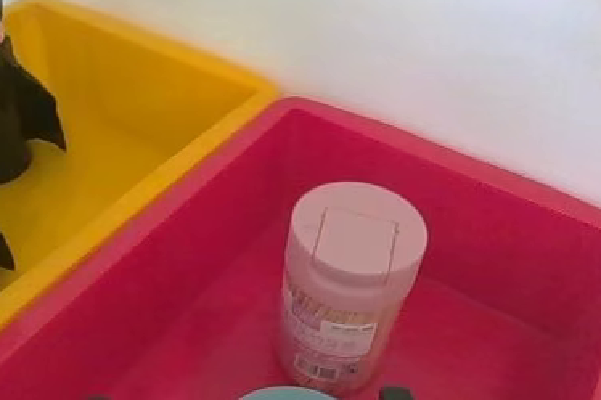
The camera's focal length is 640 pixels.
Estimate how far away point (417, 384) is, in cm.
27.8
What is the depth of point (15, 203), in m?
0.354
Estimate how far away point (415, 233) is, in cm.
22.7
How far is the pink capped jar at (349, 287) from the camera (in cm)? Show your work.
Real size ≈ 4.6 cm
Edge pixels: (285, 269), (404, 303)
Apparent size = √((404 - 285)² + (303 - 269)²) = 124 px
Depth = focal length × real size / apparent size = 640 × 4.6 / 124 = 23.7 cm
